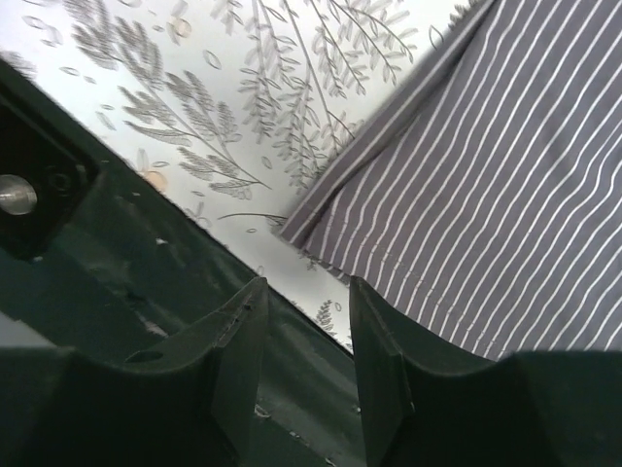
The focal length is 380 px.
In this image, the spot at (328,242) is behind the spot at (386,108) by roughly 0.024 m.
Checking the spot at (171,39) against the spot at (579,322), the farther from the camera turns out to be the spot at (579,322).
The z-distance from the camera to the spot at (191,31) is 0.153 m.
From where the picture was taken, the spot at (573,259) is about 0.172 m away.
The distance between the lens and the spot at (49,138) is 0.171 m.
